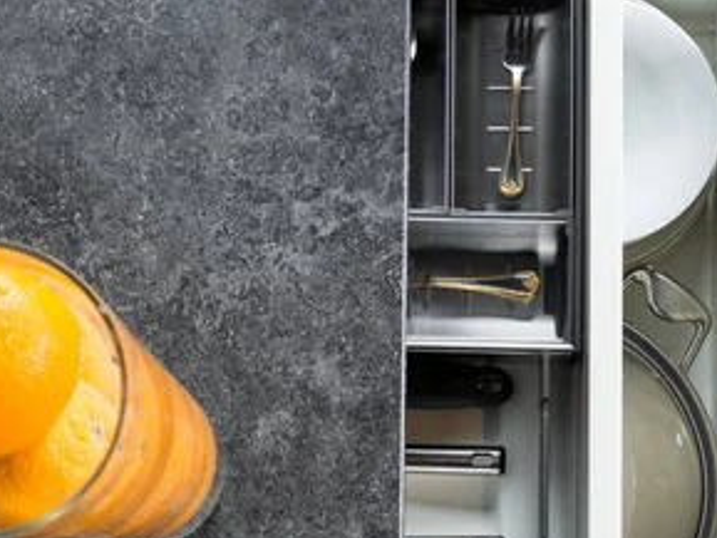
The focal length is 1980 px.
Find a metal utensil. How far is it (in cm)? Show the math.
Position in the image: (514, 100)
Opposite edges: (509, 197), (519, 11)
Size in pixels = √((519 - 509)² + (197 - 11)²) = 186 px
Actual size ≈ 13.0 cm
Distance from the camera = focal length × actual size / size in pixels = 1980 × 13.0 / 186 = 138.4 cm
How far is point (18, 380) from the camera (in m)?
0.856
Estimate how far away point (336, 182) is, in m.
1.047
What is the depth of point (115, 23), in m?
1.044
